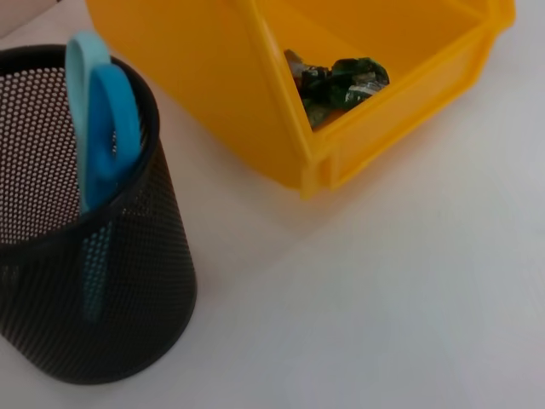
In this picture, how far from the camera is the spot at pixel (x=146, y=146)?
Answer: 15 centimetres
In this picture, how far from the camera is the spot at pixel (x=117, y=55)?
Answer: 33 centimetres
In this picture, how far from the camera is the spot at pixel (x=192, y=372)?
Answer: 21 centimetres
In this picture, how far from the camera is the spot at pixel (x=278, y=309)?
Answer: 23 centimetres
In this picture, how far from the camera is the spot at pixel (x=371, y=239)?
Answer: 25 centimetres
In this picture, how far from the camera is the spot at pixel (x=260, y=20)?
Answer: 18 centimetres
